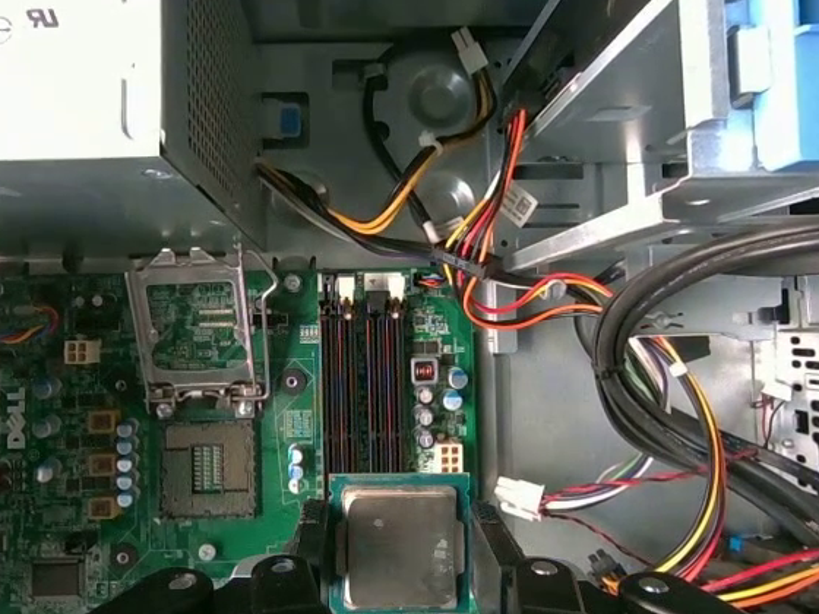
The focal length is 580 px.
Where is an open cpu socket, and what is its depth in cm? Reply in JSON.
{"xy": [205, 470], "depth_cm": 25.1}
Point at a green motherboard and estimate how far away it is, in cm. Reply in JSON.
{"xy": [68, 430], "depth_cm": 25.1}
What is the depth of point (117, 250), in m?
0.247
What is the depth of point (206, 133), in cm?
15.3
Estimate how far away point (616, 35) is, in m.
0.156
